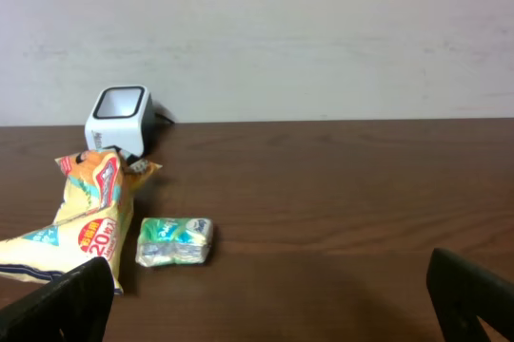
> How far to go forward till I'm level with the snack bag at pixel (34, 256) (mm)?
about 131 mm
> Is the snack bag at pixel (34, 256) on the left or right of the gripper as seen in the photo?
left
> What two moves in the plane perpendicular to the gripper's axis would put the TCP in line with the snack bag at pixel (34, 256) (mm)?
194 mm left, 103 mm down
